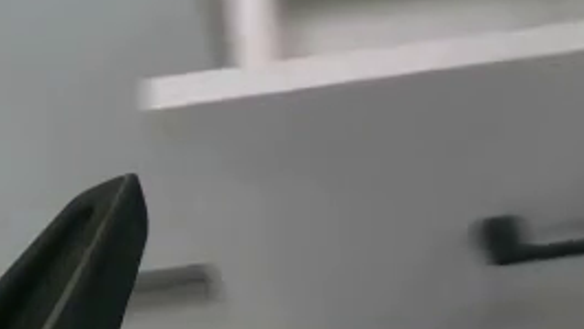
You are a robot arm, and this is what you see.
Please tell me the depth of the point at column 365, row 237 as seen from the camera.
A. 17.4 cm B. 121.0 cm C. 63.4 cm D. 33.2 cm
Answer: D
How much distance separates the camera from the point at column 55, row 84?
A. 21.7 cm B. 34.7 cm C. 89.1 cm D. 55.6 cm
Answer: D
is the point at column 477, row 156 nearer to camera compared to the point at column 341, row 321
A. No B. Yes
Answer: B
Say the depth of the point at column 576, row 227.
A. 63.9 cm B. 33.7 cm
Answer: B
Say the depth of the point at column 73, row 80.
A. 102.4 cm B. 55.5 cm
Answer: B
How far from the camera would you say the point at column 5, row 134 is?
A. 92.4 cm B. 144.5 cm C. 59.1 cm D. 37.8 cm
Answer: C
